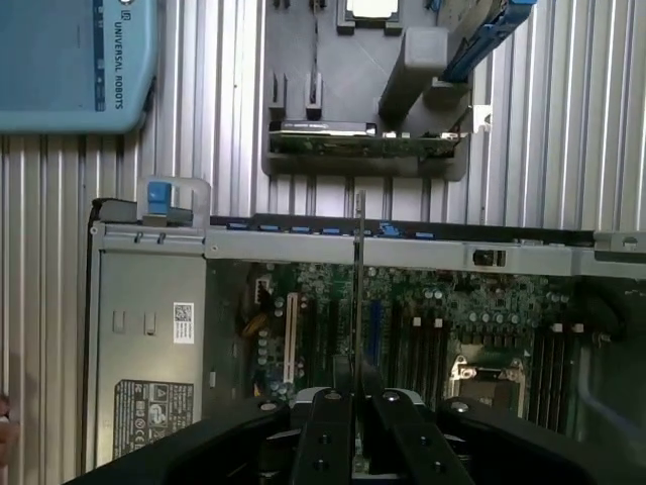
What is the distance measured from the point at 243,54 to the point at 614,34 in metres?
0.380

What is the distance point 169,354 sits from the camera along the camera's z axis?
0.248 metres

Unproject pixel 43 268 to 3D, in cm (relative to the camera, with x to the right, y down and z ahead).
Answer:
(-29.2, 2.2, 41.2)

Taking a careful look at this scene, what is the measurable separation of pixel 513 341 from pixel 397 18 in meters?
0.334

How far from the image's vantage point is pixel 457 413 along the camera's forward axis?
99 mm

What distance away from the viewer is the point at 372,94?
1.301 feet

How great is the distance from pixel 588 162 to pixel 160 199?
413 mm

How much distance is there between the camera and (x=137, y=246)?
0.241m

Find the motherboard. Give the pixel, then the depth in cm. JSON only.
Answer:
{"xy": [425, 313], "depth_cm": 39.0}

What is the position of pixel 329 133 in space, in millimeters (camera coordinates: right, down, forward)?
(6, -93, 326)

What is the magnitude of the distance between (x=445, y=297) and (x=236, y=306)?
20.1 cm

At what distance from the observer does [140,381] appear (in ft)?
0.814

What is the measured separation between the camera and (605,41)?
0.403 m

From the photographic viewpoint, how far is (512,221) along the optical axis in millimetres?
410

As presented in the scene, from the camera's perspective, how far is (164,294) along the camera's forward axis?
9.68 inches

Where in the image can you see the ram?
(360, 294)

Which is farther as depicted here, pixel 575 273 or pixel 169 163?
pixel 169 163

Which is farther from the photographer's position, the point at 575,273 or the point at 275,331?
the point at 275,331

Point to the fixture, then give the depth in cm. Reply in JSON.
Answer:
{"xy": [304, 61], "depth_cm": 39.5}
